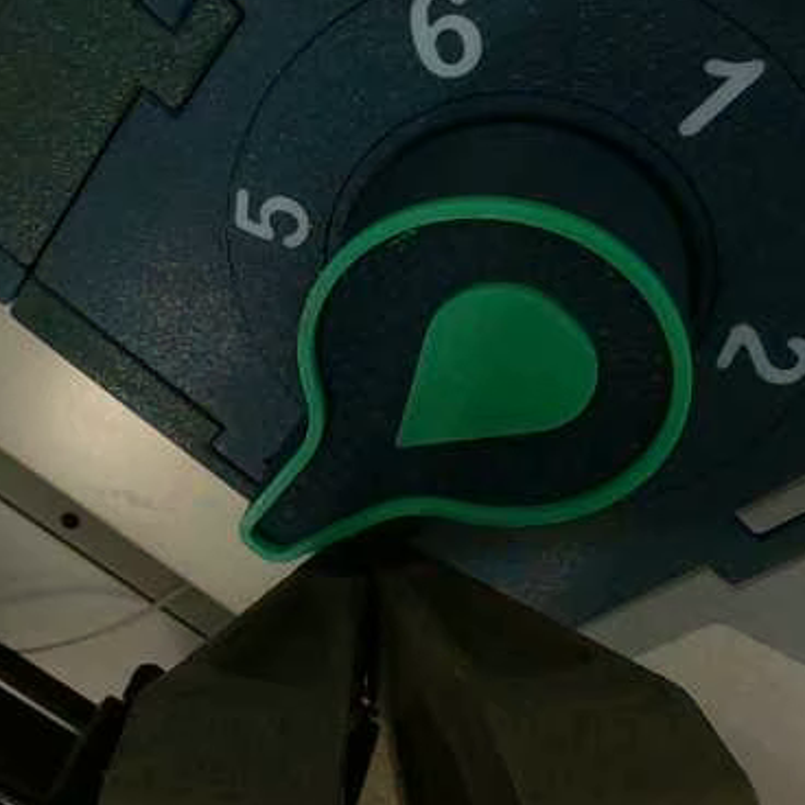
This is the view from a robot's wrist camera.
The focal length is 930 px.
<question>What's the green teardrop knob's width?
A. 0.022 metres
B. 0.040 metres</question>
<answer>B</answer>
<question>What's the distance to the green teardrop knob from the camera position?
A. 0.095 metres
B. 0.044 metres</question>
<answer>A</answer>
